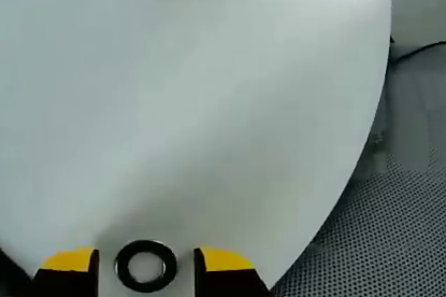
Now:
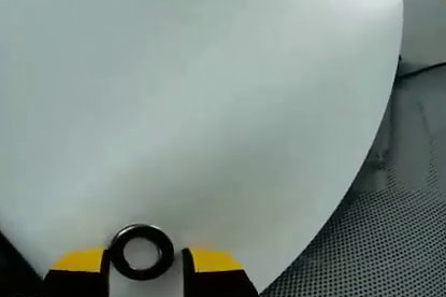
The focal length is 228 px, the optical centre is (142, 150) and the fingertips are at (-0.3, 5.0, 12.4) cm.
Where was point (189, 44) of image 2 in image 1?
[176, 54]
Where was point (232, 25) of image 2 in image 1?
[219, 29]
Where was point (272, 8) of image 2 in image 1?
[257, 6]
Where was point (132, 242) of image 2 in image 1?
[136, 257]
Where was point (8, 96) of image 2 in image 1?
[0, 121]
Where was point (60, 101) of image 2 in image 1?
[52, 123]
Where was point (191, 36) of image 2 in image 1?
[178, 45]
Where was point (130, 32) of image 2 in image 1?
[116, 47]
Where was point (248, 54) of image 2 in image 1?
[237, 57]
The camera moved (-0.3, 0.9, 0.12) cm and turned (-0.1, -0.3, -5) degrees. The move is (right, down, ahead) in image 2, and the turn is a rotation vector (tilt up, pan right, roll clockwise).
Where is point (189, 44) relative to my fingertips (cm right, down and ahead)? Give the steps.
Match in image 1: (176, 54)
Lens distortion: too large to triangulate
Estimated depth: about 13.7 cm
Right of the camera: about 3.1 cm
Down from the camera: about -7.0 cm
From the fingertips = (right, down, depth) - fingertips = (3.1, -7.0, 13.7) - (-0.3, 5.0, 12.4) = (3.4, -12.0, 1.3) cm
Between the fingers? no
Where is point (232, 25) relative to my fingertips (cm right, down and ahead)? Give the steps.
Match in image 1: (219, 29)
Lens distortion: too large to triangulate
Estimated depth: about 13.8 cm
Right of the camera: about 6.5 cm
Down from the camera: about -9.1 cm
From the fingertips = (right, down, depth) - fingertips = (6.5, -9.1, 13.8) - (-0.3, 5.0, 12.4) = (6.8, -14.1, 1.4) cm
Between the fingers? no
